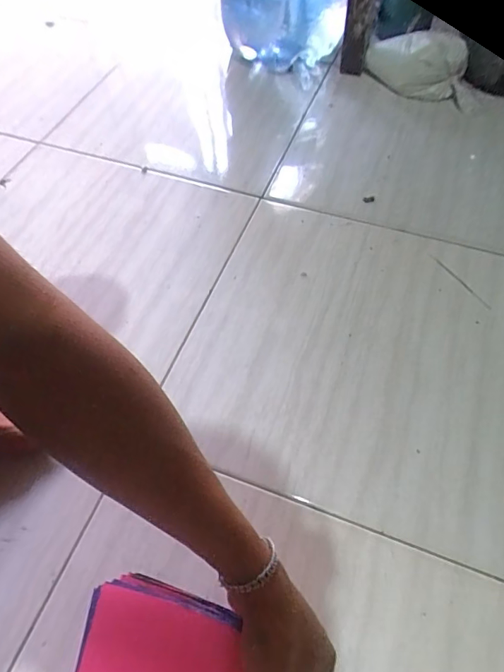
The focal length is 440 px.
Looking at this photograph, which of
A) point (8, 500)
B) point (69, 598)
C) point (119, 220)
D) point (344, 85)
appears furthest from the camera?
point (344, 85)

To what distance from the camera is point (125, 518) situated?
16.85 inches

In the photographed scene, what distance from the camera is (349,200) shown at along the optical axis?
2.175 ft

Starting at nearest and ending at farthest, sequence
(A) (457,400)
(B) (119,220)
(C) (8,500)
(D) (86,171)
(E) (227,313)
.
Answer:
(C) (8,500)
(A) (457,400)
(E) (227,313)
(B) (119,220)
(D) (86,171)

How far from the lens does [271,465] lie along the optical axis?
455 millimetres

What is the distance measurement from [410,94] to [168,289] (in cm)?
61.2

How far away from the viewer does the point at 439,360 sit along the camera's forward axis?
1.677 feet

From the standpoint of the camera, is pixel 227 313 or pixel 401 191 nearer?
pixel 227 313

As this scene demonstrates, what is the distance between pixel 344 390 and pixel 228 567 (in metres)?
0.249

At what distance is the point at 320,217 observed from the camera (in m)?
0.650

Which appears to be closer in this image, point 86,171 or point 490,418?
point 490,418

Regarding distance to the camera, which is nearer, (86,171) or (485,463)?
(485,463)

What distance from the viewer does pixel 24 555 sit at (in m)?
0.415

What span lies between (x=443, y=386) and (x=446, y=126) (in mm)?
508

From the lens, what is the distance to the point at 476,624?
0.375 metres

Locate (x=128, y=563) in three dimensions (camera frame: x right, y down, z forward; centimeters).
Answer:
(-11.5, 21.1, 41.0)

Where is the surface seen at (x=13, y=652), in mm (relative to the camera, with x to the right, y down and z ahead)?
(-203, 269, 376)

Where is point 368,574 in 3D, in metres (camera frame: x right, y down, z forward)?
(0.106, 0.216, 0.400)

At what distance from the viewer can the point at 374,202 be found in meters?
0.665

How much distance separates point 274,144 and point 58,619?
890mm

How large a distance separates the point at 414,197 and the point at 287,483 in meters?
0.470

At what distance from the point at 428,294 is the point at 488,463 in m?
0.214

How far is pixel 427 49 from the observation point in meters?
0.788
